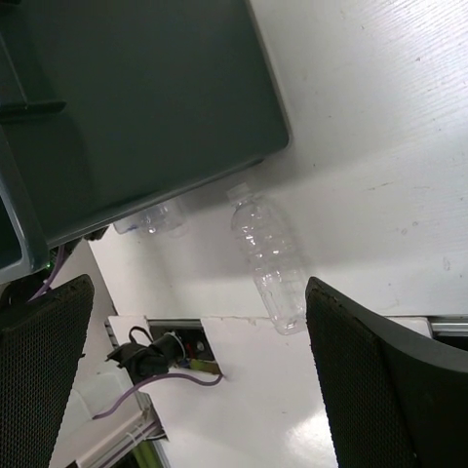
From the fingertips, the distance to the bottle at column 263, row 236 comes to 14.8 in.
